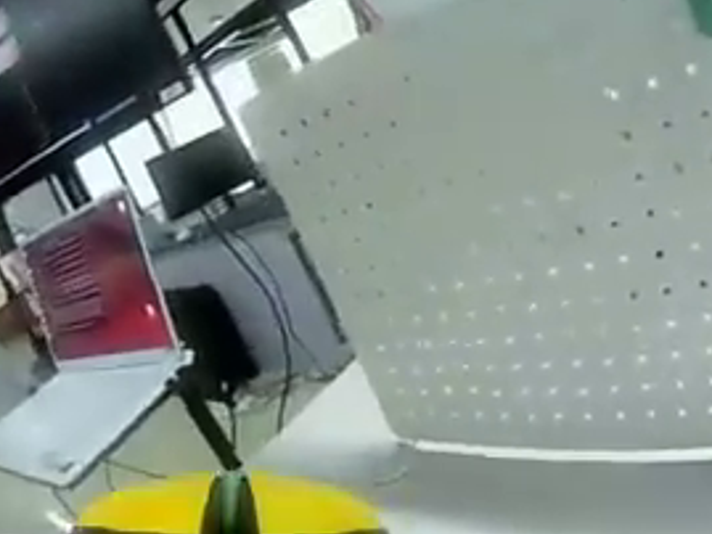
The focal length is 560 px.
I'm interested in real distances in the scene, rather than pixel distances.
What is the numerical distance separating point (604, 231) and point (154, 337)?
59.3 cm

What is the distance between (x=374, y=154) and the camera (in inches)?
16.15

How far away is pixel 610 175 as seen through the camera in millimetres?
318

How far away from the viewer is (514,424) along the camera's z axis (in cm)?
46.1

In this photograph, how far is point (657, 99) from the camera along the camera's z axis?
279mm

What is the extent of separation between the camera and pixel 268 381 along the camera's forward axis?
2796mm

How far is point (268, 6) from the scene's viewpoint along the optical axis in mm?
3982

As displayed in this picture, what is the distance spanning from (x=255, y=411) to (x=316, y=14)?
2.85 m

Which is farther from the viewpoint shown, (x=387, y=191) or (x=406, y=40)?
(x=387, y=191)

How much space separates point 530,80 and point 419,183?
116 millimetres

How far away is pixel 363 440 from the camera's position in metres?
0.60

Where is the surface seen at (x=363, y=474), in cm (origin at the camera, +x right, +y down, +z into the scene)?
(1.6, 21.1, 54.8)

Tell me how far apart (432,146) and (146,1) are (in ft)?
1.29

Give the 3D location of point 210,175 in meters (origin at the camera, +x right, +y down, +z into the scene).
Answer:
(-0.772, -0.488, 2.896)

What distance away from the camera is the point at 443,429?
517mm

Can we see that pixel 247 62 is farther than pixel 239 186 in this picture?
Yes

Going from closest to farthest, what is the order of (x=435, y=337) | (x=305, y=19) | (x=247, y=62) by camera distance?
(x=435, y=337) → (x=305, y=19) → (x=247, y=62)

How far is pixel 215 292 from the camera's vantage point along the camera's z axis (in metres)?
2.66

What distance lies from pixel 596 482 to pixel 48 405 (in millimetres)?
763

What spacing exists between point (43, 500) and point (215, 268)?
146.6cm

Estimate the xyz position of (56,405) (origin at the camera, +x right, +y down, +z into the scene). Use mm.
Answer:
(-443, 224, 750)

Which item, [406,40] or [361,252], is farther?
[361,252]

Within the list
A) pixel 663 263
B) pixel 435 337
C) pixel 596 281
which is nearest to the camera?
pixel 663 263
